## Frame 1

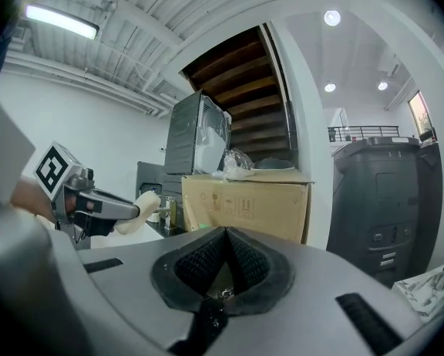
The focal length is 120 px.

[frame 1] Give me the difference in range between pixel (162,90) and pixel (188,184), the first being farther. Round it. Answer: Just about 1.3m.
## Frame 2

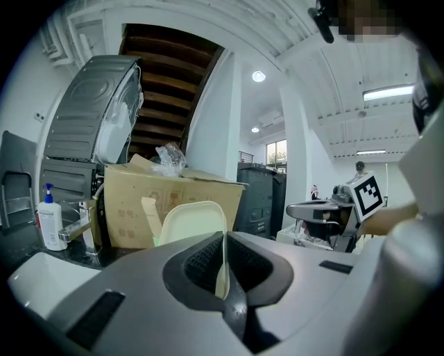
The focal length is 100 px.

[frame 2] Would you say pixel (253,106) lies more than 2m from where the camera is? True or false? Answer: True.
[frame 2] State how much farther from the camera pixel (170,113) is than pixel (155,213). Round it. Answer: Pixel (170,113) is farther by 1.2m.
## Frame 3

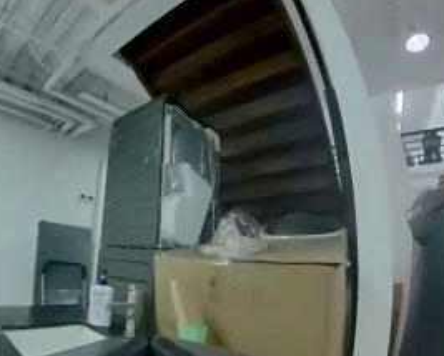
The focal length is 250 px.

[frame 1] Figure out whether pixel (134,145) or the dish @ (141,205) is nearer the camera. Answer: The dish @ (141,205) is closer.
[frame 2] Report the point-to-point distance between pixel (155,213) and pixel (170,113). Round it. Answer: Straight line: 1.8m.
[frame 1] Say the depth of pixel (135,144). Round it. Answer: Around 2.1m.
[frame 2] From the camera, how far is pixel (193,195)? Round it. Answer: It's 0.3m away.
